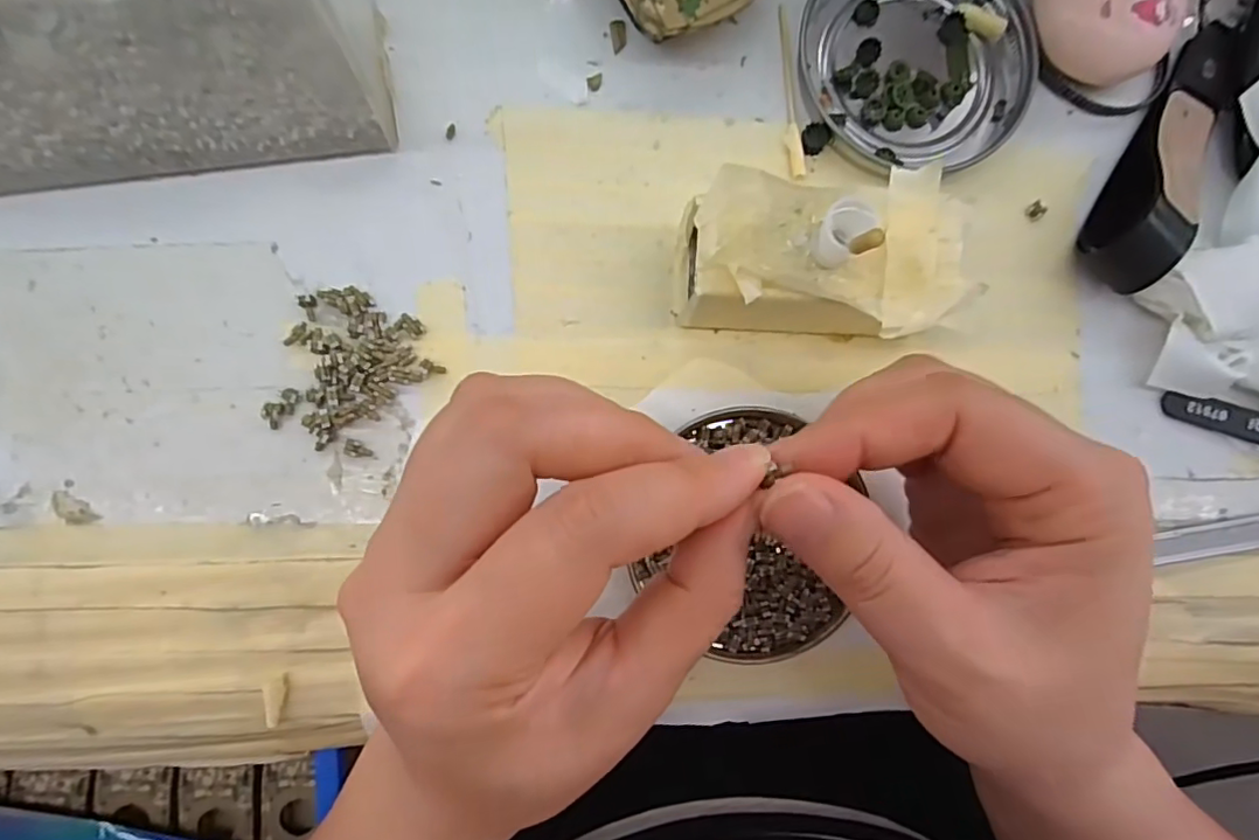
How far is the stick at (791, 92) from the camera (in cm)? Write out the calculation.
Opposite edges: (778, 6), (799, 179)
Real size: about 5.9 cm
Apparent size = sqrt((799 - 778)^2 + (179 - 6)^2) = 174 px
Focal length: about 660 px
Distance = focal length * real size / apparent size = 660 * 5.9 / 174 = 22.4 cm
